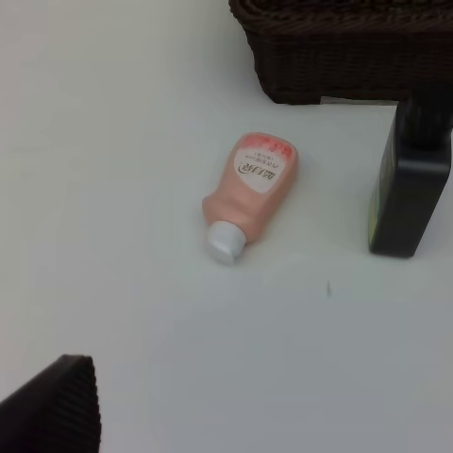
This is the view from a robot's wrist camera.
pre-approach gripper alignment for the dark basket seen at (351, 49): right: 68mm; up: 28mm
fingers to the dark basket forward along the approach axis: 387mm
